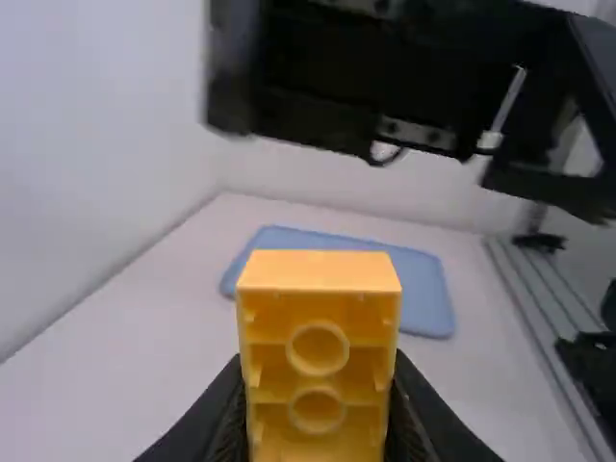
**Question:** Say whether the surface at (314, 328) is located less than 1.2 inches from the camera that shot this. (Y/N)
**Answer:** N

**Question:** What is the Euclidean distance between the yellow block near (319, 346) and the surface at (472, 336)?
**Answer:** around 22.8 inches

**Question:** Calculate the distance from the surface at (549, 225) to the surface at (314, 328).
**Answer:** around 37.7 inches

